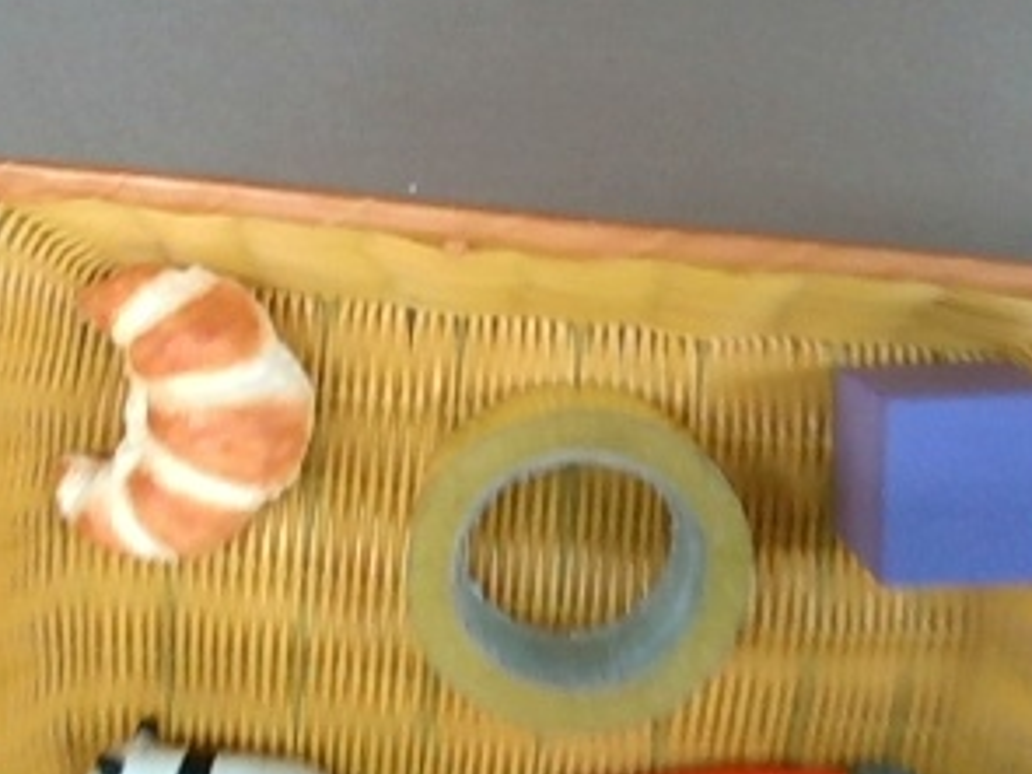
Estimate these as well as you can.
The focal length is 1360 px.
1. camera frame is x right, y down, z forward. where is the croissant, in mm?
(-78, 20, 430)
2. What are the coordinates, in mm, of the tape in a camera-centered frame with axes x right, y down, z forward?
(52, 106, 454)
